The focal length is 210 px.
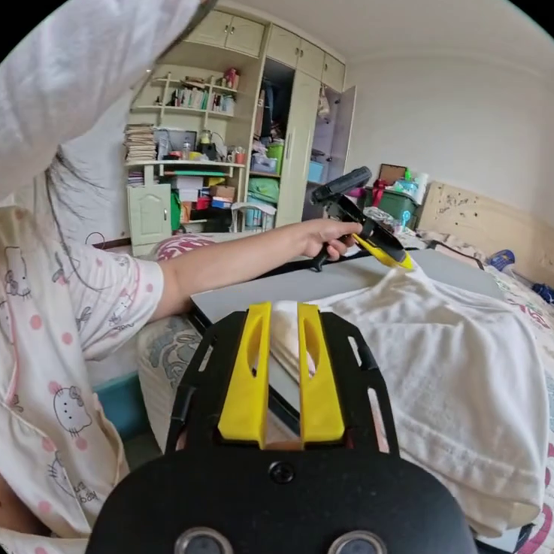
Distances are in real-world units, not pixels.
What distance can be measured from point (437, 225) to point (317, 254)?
4163 mm

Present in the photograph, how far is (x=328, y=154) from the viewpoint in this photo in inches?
209.26

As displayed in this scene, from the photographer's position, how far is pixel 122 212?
3895 millimetres

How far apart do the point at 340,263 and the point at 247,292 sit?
0.44 m

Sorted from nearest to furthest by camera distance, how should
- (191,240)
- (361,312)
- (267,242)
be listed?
(361,312) → (267,242) → (191,240)

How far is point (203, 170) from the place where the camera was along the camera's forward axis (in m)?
3.98

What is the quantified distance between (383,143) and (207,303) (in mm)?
5454

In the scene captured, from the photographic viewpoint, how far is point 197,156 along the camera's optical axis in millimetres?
3720

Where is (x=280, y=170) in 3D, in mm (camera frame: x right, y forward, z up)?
(59, 4665, 2491)

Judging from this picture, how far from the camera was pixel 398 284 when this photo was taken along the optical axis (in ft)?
2.00

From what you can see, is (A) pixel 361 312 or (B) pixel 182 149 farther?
(B) pixel 182 149

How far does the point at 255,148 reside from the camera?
13.997 ft

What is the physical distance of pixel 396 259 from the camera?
0.64 meters

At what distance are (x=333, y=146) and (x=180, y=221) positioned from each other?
431.8 centimetres

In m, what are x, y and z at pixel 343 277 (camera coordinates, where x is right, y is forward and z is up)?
(0.221, 0.681, 0.001)

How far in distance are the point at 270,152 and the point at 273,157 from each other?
145 mm

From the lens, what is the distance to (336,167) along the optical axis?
5.19 m

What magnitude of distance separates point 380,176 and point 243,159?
9.982ft

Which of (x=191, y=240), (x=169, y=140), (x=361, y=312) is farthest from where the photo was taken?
(x=169, y=140)

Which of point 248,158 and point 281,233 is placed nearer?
point 281,233

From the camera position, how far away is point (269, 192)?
4.75m

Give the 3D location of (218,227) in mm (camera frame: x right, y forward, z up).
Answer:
(-1257, 4458, 1089)

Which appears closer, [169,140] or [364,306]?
[364,306]
